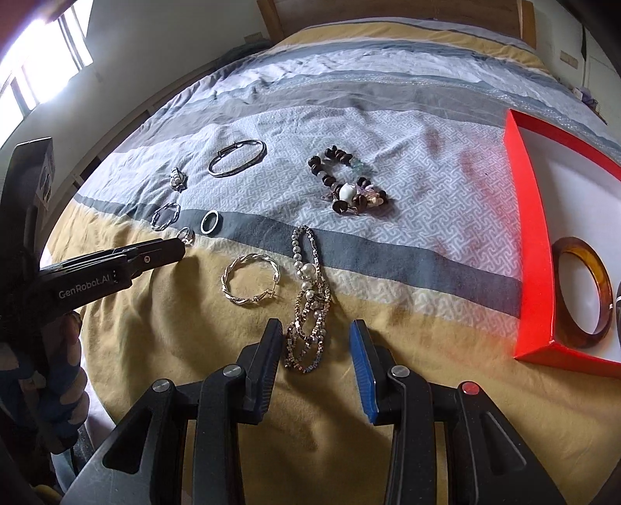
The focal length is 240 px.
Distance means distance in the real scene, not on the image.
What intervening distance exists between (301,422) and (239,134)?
0.32m

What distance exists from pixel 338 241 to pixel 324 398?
9.1 centimetres

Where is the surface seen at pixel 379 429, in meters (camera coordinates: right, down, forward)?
(0.029, 0.074, 0.087)

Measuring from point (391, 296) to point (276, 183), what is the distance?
0.13 m

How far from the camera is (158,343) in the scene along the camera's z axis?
0.436ft

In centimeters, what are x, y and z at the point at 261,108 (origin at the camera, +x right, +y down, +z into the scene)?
(-8.7, -25.0, 31.7)

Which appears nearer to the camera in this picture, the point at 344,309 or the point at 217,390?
the point at 217,390

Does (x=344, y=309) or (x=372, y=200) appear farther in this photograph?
(x=372, y=200)

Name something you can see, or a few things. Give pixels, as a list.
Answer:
- window (35, 66)

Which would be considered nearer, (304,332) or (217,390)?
(217,390)

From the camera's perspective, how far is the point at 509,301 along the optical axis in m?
0.10

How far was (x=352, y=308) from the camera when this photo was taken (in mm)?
123

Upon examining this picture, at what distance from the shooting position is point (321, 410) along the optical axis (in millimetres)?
98

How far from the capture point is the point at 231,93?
1.554 feet

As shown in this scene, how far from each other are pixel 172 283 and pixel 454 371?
192 mm

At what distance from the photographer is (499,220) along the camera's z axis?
0.410 feet

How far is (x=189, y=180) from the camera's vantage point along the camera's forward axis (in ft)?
0.81

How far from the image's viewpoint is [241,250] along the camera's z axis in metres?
0.16
